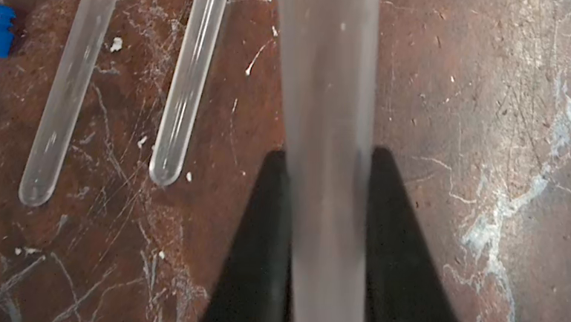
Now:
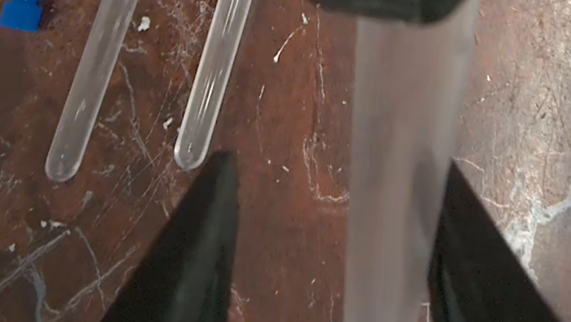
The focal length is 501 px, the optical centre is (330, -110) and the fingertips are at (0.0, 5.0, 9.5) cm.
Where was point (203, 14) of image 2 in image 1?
[174, 32]
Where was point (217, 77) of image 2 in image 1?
[190, 93]
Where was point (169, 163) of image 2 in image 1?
[145, 181]
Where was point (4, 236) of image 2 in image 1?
out of view
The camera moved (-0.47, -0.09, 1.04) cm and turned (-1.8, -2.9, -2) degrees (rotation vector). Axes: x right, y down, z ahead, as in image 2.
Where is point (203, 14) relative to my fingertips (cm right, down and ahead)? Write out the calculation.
Same point in image 1: (174, 32)
Lens distortion: small
With the camera's turn undone = (174, 32) rotated by (1.8, 2.9, 2) degrees = (198, 8)
Disparity in y = 8 − 14 = -6 px, too small to triangulate
Depth by eye ≈ 23.1 cm
Right of the camera ≈ -5.9 cm
Down from the camera ≈ 5.3 cm
Offset = (right, down, depth) − fingertips = (-5.9, 5.3, 23.1) − (0.0, 5.0, 9.5) = (-5.9, 0.3, 13.6) cm
Would the fingertips close on that exact spot? no
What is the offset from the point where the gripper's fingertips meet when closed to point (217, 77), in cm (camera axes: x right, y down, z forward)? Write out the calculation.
Same point in image 1: (190, 93)
Lens distortion: small
With the camera's turn undone = (190, 93) rotated by (1.8, 2.9, 2) degrees = (212, 68)
Disparity in y = 68 − 77 = -9 px, too small to triangulate
Depth by eye ≈ 21.8 cm
Right of the camera ≈ -4.9 cm
Down from the camera ≈ 7.6 cm
Offset = (right, down, depth) − fingertips = (-4.9, 7.6, 21.8) − (0.0, 5.0, 9.5) = (-4.9, 2.6, 12.3) cm
Would the fingertips close on that exact spot? no
